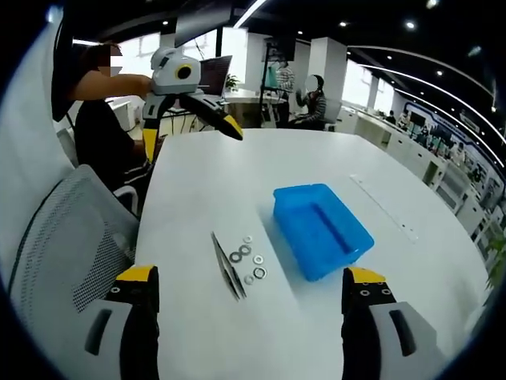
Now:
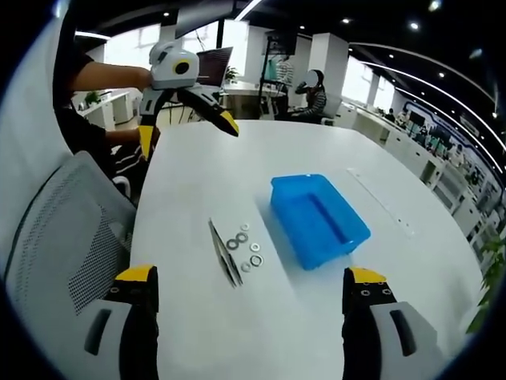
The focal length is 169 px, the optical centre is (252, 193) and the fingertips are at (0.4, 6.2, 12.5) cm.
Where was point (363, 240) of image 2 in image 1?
[366, 250]
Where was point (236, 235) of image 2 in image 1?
[239, 247]
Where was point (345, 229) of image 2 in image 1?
[348, 238]
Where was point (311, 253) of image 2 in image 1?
[315, 264]
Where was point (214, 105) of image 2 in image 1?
[217, 109]
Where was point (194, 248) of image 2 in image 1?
[198, 260]
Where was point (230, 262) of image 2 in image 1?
[234, 275]
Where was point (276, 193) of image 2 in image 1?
[279, 204]
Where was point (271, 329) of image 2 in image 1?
[274, 339]
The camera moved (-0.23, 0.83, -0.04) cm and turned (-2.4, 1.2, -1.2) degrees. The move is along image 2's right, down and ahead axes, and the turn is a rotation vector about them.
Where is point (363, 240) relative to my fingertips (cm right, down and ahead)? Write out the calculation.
In image 1: (366, 250)
Lens distortion: too large to triangulate
Depth by eye ≈ 20.9 cm
Right of the camera ≈ 16.8 cm
Down from the camera ≈ 7.2 cm
From the fingertips = (right, down, depth) - fingertips = (16.8, 7.2, 20.9) - (0.4, 6.2, 12.5) = (16.4, 1.0, 8.4) cm
If I closed now, would that point be between the fingertips? no
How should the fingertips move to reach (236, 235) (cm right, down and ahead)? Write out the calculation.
In image 1: (239, 247)
Lens distortion: small
With the camera's turn undone = (239, 247) rotated by (2.4, -1.2, 1.2) degrees = (235, 239)
Shift in y = 239 - 235 = 4 px, too small to triangulate
Depth by eye ≈ 26.1 cm
Right of the camera = (x - centre x) × depth / focal length = (236 - 252) × 26.1 / 169 = -2.5 cm
Down from the camera = (y - centre y) × depth / focal length = (235 - 193) × 26.1 / 169 = 6.5 cm
From the fingertips = (right, down, depth) - fingertips = (-2.5, 6.5, 26.1) - (0.4, 6.2, 12.5) = (-2.9, 0.3, 13.6) cm
If I closed now, would that point be between the fingertips? no
